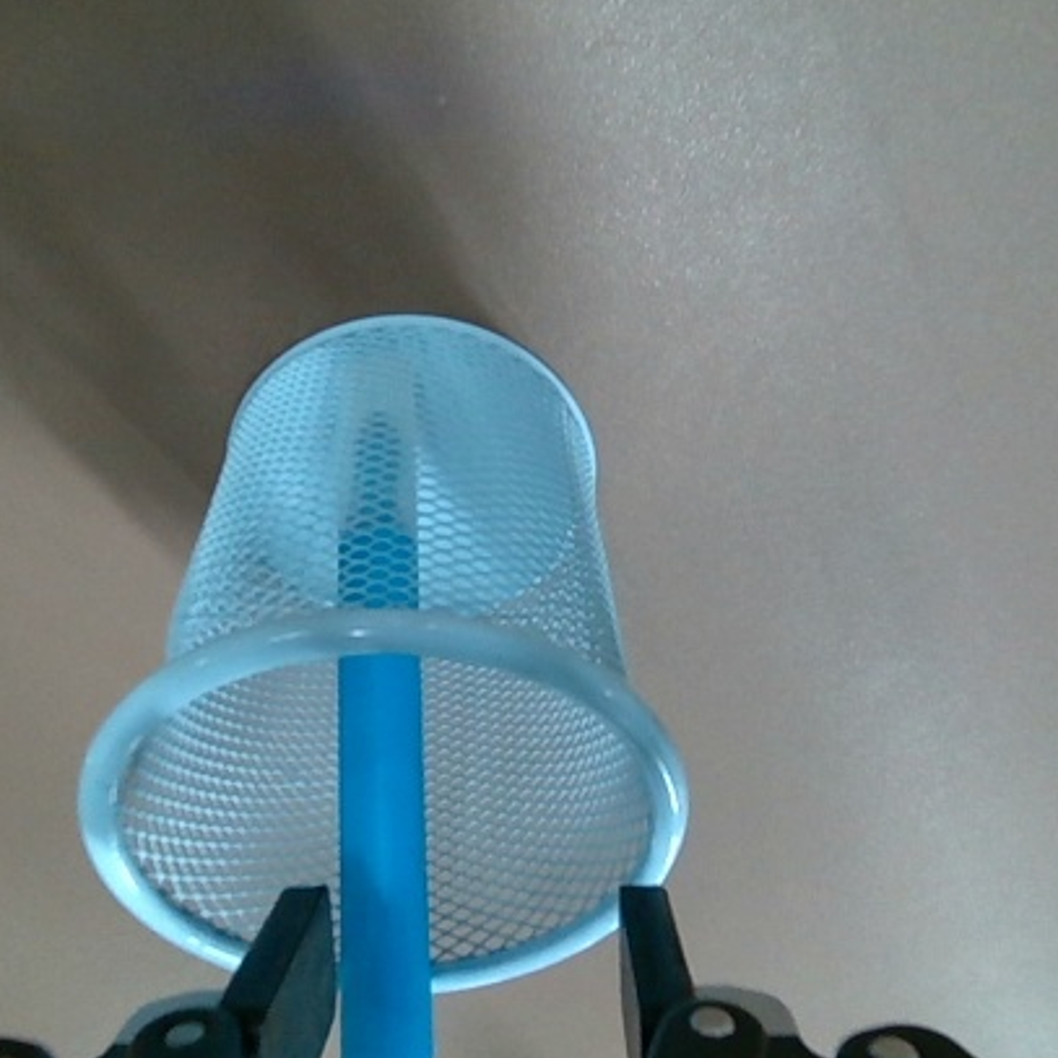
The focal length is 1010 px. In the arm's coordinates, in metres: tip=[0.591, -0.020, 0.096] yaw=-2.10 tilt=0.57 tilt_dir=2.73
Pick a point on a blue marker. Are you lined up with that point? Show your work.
Blue marker: at (380, 801)
Going straight down, the gripper lands at: (462, 678)
Error right in the picture ≈ -0.015 m
Error up in the picture ≈ 0.017 m (measured in the arm's xy plane; from this camera angle, the point appears below the landing spot)
Picture right, in the arm's axes = (cos(yaw), sin(yaw)) = (cos(-2.10), sin(-2.10)) = (-0.505, -0.863)
Picture up, in the arm's axes = (-sin(yaw), cos(yaw)) = (0.863, -0.505)
Move = error right × picture right + error up × picture up = -0.015 × (-0.505, -0.863) + 0.017 × (0.863, -0.505) = (0.022, 0.004) m
Goal = tip + move = (0.591, -0.020) + (0.022, 0.004) = (0.613, -0.016) m
Distance to move = √(0.022² + 0.004²) = 0.022 m
Lined up (within 0.02 m)? 0.022 ≥ 0.02, so no
